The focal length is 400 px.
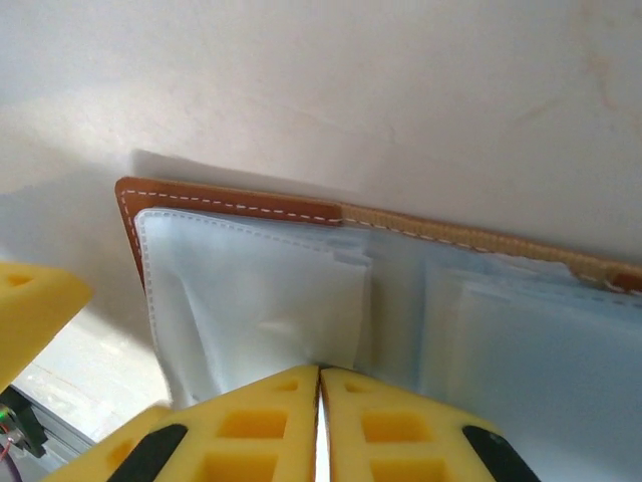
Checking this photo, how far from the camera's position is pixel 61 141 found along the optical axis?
10.8 cm

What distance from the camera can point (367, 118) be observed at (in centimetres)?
6.5

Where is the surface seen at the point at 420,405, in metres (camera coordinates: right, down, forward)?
(0.018, 0.029, 0.070)

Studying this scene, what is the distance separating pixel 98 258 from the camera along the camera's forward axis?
0.130 metres

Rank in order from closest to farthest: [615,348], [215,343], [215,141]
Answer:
[615,348] < [215,141] < [215,343]

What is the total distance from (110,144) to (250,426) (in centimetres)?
7.6

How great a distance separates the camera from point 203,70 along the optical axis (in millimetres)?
76

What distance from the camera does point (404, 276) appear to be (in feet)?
0.239

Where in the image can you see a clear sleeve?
[261,301]

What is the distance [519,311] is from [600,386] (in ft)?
0.059

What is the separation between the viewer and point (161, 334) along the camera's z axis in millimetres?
112

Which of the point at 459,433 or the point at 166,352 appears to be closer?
the point at 459,433

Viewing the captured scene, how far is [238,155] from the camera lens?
8.1cm

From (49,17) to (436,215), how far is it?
0.313 feet

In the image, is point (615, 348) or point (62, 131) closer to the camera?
point (615, 348)

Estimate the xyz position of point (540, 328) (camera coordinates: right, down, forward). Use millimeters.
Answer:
(36, 14, 64)

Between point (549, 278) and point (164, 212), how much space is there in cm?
7.7

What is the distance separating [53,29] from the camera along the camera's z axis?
89mm
